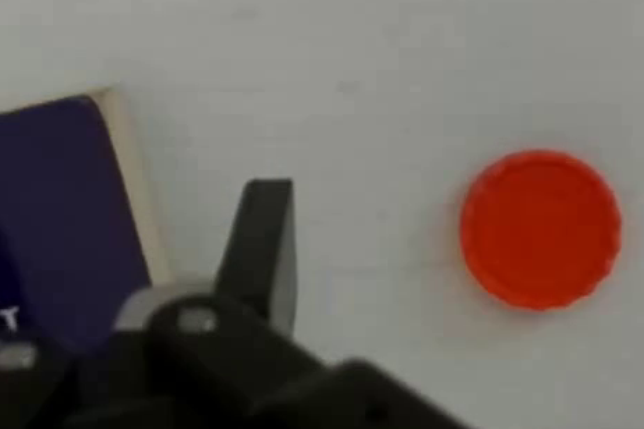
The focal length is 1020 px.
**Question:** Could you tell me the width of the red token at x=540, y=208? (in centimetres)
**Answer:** 3.2

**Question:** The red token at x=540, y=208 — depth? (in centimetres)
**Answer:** 20.1

